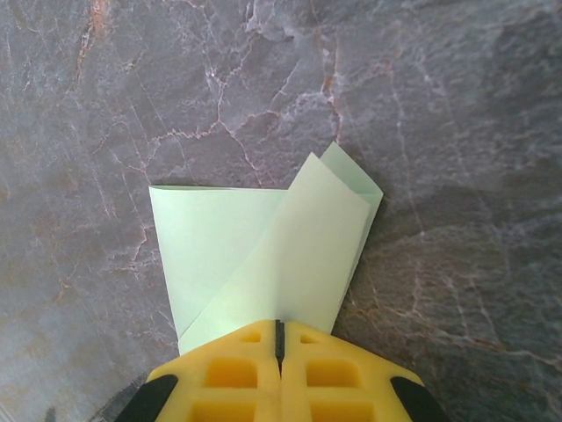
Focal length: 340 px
When you look at this photo, can you tell me which of the two, point (49, 32) or the paper at pixel (211, 246), is positioned farther away from the camera that took it?
point (49, 32)
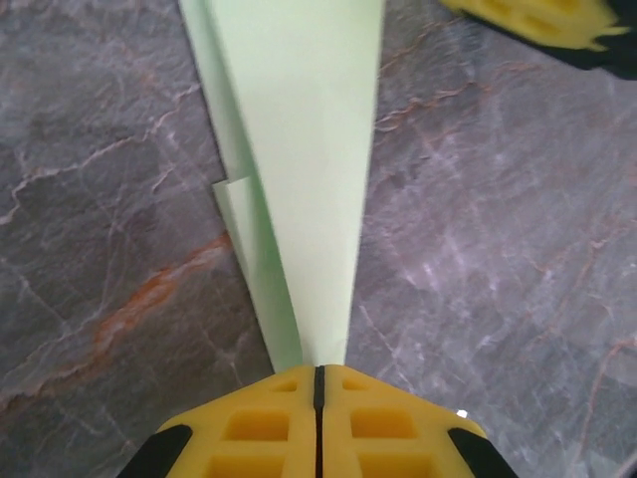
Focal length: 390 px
When you look at this photo, can you tell me which of the two, point (510, 430) or the pale green paper plane at pixel (299, 149), is positioned farther away from the camera that took it?
point (510, 430)
